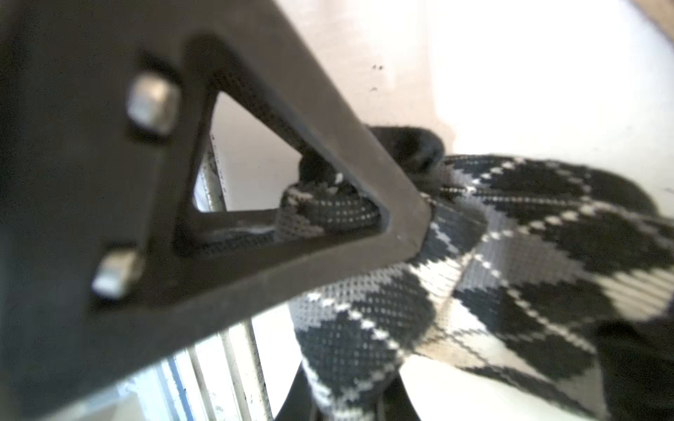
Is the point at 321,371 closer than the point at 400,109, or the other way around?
the point at 321,371

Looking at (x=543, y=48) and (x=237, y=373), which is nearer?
(x=543, y=48)

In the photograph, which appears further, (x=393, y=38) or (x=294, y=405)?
(x=393, y=38)

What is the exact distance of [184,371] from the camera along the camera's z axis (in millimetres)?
153

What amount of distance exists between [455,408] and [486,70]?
0.429 feet

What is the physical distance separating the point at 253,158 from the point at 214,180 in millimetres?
26

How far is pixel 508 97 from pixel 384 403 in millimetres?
89

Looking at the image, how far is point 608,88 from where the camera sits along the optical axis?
0.067 m

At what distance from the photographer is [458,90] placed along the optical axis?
0.077 metres

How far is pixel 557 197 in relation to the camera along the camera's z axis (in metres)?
0.072

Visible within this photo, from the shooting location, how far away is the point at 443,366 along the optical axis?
0.103 meters

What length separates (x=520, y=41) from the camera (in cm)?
7.0

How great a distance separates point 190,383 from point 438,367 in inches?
6.18

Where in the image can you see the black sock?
(511,272)

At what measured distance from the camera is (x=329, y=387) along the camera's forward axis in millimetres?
61

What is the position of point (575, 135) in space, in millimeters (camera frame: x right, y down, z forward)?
(70, -20, 71)

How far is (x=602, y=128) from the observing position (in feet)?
0.227

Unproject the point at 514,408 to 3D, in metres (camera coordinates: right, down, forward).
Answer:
(0.071, 0.080, 0.099)
